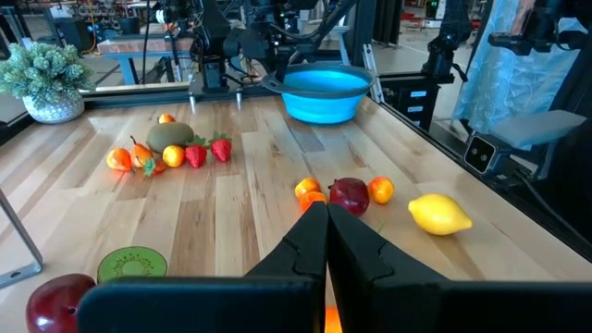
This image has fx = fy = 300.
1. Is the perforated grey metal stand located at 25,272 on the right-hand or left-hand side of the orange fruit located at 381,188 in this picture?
left
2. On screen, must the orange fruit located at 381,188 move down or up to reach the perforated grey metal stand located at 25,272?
down
